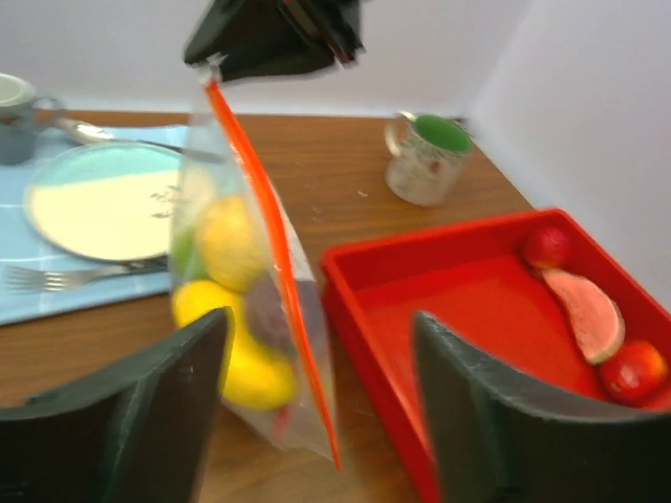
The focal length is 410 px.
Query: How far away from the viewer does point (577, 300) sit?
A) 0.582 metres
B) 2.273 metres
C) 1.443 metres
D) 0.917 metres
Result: A)
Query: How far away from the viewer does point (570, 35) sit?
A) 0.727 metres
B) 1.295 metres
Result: A)
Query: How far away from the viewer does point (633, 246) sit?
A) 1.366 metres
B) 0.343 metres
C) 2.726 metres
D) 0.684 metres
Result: D)
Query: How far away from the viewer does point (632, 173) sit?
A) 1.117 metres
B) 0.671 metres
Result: B)
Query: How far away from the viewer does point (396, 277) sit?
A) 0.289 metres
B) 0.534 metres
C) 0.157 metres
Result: B)
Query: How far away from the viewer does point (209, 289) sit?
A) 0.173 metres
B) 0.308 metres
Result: B)
